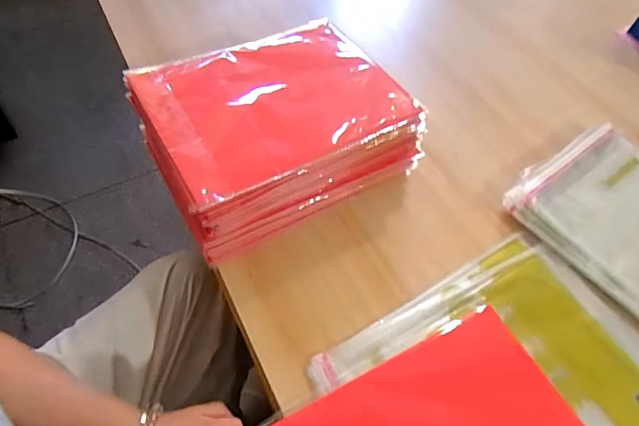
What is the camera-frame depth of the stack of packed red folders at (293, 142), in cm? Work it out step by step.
Opposite edges: (180, 215), (413, 98)
Physical size across the line of sight ≈ 33.0 cm
Size in pixels = √((413 − 180)² + (215 − 98)²) = 261 px
Focal length ≈ 450 px
Distance = focal length × physical size ÷ size in pixels = 450 × 33.0 ÷ 261 = 56.9 cm
